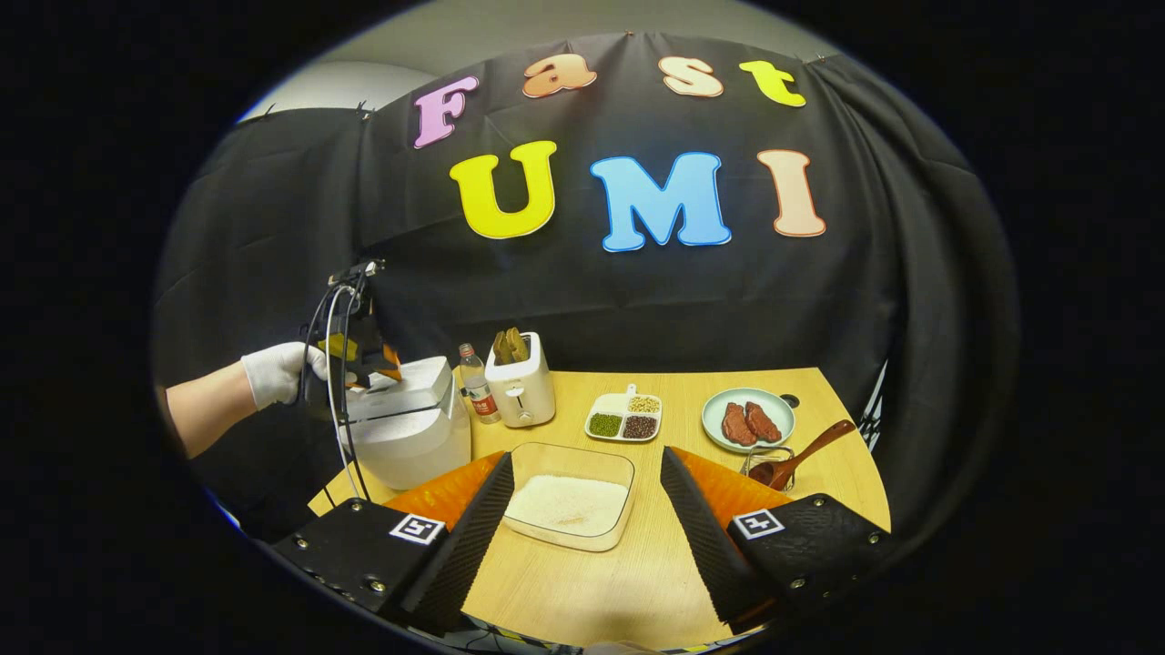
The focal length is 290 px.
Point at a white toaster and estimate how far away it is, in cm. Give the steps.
Position in the image: (520, 380)
Opposite edges: (491, 389), (549, 373)
Size in the image = √((549 - 491)² + (389 - 373)²) = 60 px
Real size ≈ 12.1 cm
Depth = focal length × real size / size in the image = 290 × 12.1 / 60 = 58.5 cm
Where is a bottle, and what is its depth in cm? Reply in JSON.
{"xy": [471, 362], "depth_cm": 56.0}
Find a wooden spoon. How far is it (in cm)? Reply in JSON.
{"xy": [770, 474], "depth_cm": 30.0}
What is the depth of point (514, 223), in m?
0.732
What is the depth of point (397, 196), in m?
0.734
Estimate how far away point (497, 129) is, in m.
0.624
